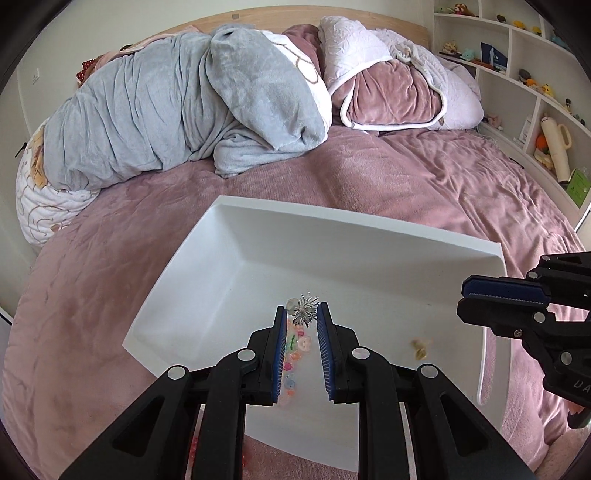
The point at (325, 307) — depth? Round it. 12 centimetres
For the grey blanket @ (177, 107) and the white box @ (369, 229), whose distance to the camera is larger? the grey blanket
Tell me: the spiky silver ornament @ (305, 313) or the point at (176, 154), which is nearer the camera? the spiky silver ornament @ (305, 313)
